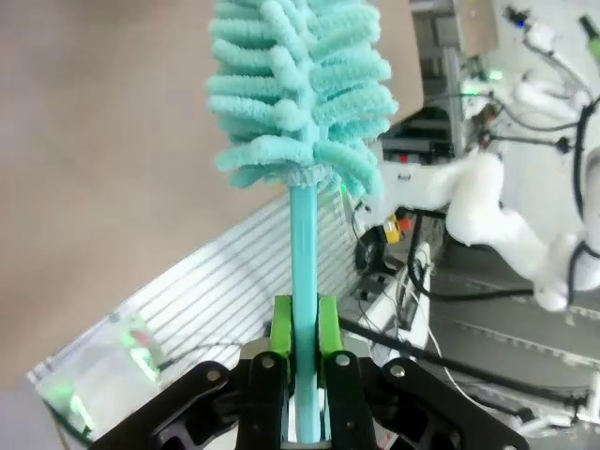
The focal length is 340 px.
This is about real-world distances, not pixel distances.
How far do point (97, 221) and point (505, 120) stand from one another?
2.494 metres

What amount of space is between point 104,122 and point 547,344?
11.268 ft

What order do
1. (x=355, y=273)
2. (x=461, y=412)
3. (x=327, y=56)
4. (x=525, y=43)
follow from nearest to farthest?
(x=461, y=412), (x=327, y=56), (x=355, y=273), (x=525, y=43)

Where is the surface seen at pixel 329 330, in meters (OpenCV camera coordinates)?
(0.012, 0.040, 0.132)

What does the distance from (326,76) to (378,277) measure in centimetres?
103.3

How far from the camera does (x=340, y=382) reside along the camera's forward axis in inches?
4.04

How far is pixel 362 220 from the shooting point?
0.981 meters

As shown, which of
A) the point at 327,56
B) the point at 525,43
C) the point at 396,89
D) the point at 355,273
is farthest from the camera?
the point at 525,43

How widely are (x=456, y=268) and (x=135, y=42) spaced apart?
3.877m

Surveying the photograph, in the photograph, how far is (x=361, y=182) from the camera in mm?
124

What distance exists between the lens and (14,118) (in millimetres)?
246

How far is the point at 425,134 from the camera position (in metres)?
1.986

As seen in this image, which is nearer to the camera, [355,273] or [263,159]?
[263,159]

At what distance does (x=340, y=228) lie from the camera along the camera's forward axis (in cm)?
95.7

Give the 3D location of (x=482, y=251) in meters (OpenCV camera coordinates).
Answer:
(2.186, 0.259, 3.690)

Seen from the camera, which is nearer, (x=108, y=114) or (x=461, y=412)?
(x=461, y=412)

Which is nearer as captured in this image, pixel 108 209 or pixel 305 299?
pixel 305 299

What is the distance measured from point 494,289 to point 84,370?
11.899 ft

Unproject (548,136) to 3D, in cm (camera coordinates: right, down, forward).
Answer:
(167.4, -63.1, 180.1)

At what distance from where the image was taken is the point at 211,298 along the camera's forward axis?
0.664 meters

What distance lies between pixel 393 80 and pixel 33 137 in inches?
29.60

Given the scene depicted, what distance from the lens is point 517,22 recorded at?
4.361 ft

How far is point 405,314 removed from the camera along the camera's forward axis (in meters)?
1.140
